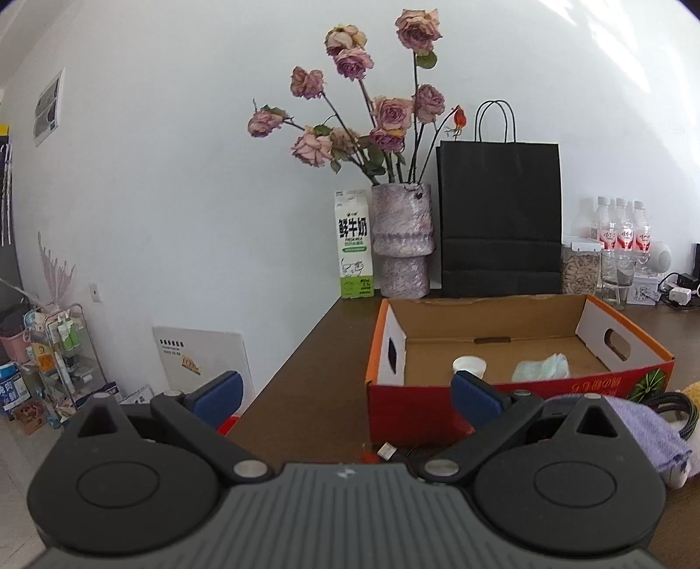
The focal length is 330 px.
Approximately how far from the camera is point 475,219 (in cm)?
60.7

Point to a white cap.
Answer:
[469, 364]

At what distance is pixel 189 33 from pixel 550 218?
1.160 m

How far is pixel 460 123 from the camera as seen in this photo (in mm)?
466

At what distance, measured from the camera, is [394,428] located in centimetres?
26.7

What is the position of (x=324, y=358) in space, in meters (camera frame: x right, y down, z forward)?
(-0.033, 0.095, 0.467)

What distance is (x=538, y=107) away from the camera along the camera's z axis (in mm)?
580

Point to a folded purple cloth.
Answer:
[648, 433]

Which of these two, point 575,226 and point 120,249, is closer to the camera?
point 575,226

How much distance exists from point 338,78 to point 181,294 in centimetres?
81.4

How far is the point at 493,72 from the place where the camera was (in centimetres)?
58.2

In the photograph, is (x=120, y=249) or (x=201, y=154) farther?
(x=120, y=249)

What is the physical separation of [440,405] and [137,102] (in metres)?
1.256

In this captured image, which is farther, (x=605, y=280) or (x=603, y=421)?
(x=605, y=280)

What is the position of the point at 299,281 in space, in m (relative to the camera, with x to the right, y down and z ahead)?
(-0.126, -0.030, 0.863)

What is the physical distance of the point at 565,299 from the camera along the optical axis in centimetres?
42.0

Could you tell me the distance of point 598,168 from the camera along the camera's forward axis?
0.577m

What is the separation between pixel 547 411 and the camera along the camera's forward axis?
81mm

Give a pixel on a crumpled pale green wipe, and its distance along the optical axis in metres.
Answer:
(543, 367), 0.271 metres

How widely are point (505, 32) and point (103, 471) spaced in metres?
0.937
